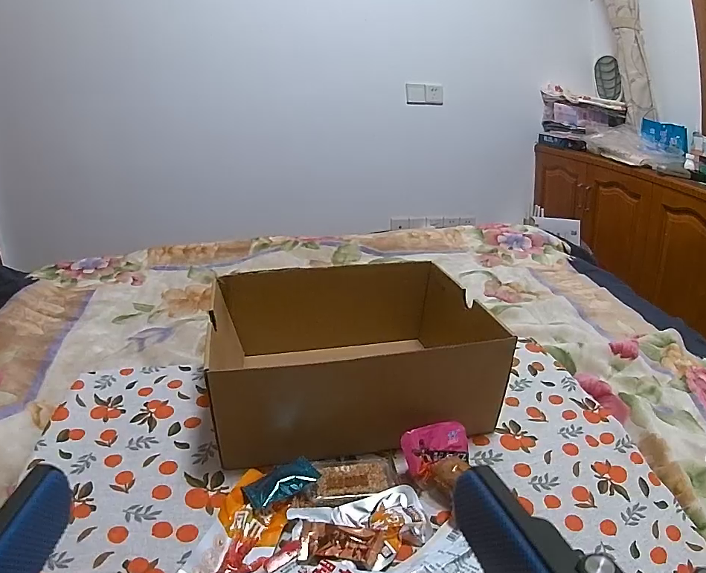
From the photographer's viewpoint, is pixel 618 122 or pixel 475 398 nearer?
pixel 475 398

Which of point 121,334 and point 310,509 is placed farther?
point 121,334

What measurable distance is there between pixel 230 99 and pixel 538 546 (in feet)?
6.268

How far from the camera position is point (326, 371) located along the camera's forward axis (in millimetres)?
400

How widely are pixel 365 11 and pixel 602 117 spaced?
1.147m

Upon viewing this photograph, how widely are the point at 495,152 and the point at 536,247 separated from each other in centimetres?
100.7

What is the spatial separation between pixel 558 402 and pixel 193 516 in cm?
46.3

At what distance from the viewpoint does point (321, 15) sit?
1.679 metres

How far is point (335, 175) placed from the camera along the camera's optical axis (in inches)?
76.36

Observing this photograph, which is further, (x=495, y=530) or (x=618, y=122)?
(x=618, y=122)

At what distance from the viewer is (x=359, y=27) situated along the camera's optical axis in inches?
68.23

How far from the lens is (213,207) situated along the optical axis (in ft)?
6.110

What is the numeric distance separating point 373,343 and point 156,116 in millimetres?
1504

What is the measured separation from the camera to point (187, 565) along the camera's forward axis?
29.5 centimetres

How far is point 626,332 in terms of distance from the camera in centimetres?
78.9

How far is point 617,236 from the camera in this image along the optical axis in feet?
5.287

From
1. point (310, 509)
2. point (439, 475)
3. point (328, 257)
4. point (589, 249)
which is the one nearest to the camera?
point (310, 509)

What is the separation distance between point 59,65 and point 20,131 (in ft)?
1.111

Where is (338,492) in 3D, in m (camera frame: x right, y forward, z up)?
(-0.009, 0.386, -0.186)

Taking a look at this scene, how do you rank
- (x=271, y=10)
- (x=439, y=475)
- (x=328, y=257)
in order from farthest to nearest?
(x=271, y=10) > (x=328, y=257) > (x=439, y=475)

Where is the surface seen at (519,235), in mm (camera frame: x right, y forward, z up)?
(483, 1255, 152)

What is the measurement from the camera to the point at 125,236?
180.2cm

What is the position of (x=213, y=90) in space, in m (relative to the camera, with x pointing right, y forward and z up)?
(-0.532, 1.687, 0.817)
